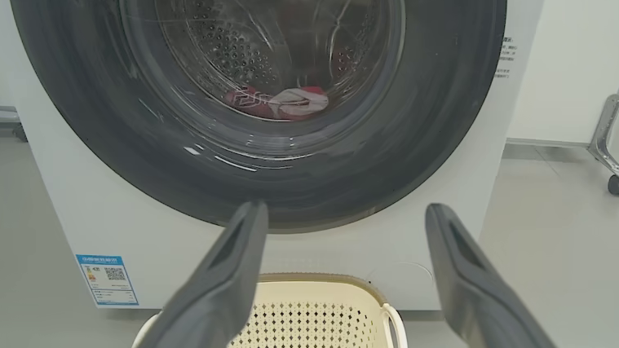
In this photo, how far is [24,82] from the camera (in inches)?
18.53

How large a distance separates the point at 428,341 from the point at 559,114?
0.798 m

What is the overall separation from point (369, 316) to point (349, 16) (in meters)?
0.382

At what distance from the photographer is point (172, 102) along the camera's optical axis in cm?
48.3

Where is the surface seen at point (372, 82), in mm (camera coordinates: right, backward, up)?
(75, -466, 107)

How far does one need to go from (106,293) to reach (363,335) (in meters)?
0.397

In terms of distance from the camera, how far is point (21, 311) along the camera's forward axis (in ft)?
2.243

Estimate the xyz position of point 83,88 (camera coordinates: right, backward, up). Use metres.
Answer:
(-0.236, -0.444, 0.090)

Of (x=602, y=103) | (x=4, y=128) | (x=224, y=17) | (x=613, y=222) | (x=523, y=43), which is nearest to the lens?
(x=523, y=43)

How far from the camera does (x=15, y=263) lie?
0.782 metres

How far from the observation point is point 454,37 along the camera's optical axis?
37.5cm

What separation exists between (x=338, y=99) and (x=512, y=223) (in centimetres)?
60.6

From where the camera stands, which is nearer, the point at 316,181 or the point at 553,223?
the point at 316,181

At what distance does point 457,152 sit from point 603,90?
82.6 centimetres

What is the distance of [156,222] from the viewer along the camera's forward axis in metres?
0.559

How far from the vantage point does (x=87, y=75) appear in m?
0.441

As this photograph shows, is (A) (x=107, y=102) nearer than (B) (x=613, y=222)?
Yes

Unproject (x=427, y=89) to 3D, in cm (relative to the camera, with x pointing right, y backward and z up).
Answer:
(12.4, -40.8, 8.9)

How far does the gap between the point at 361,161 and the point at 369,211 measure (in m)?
0.061

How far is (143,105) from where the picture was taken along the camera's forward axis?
467 mm

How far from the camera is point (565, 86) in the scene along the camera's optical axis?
99.9cm

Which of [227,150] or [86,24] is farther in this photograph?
[227,150]

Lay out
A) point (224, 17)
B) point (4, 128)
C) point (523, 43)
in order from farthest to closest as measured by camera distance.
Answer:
point (4, 128), point (224, 17), point (523, 43)
